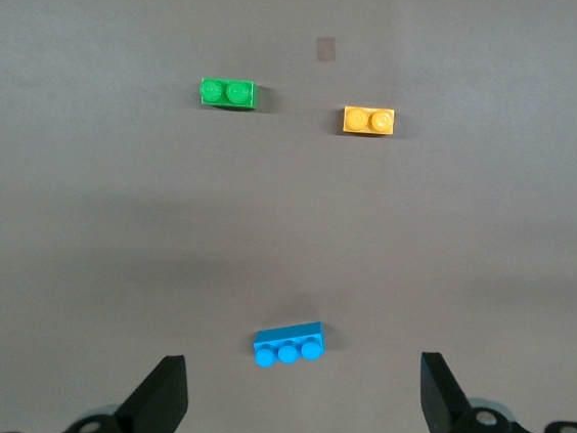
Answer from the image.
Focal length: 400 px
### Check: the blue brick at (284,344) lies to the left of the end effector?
yes

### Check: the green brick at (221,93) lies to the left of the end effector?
yes

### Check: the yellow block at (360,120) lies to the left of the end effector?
no

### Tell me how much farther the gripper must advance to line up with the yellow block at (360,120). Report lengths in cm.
34.2 centimeters

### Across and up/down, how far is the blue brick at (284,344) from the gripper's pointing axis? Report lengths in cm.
left by 5.3 centimeters / down by 15.5 centimeters

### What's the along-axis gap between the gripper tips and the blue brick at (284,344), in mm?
370 millimeters

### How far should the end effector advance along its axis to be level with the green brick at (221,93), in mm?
329 millimeters

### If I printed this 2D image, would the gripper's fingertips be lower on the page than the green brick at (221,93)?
yes

